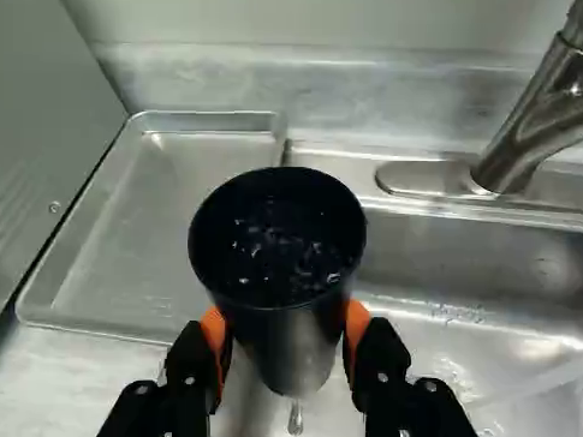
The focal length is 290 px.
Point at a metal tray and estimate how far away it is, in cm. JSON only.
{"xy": [87, 280], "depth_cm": 32.0}
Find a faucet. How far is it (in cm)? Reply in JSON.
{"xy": [543, 118], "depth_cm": 23.3}
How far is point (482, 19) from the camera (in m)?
0.293
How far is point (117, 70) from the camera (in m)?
0.391
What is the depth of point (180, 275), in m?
0.312
